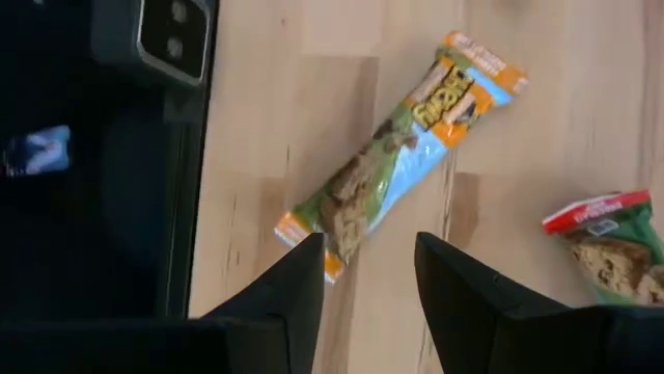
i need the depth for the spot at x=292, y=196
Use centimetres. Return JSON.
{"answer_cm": 18.5}

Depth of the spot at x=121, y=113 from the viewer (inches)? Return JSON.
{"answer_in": 8.0}

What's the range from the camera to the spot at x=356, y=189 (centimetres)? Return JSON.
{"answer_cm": 16.3}

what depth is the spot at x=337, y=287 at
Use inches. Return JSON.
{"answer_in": 7.1}

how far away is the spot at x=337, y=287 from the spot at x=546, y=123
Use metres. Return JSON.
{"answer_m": 0.134}

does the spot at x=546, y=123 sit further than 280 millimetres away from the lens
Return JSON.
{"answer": false}

